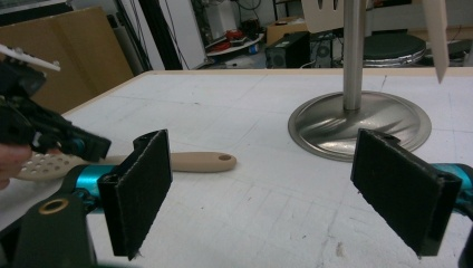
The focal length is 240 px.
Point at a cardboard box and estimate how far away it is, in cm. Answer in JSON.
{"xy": [288, 25], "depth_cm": 238.0}
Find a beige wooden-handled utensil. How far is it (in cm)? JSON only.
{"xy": [48, 166], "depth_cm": 30.8}
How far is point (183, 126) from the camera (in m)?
0.370
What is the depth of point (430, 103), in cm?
27.2
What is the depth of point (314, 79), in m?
0.396
